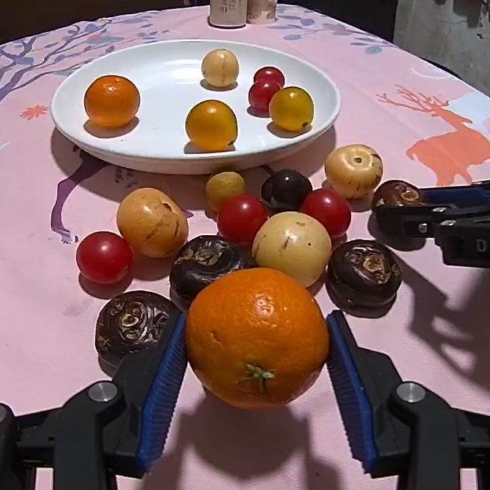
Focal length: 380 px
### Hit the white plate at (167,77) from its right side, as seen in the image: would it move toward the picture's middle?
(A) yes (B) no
B

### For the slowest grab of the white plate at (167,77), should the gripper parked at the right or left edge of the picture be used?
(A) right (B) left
A

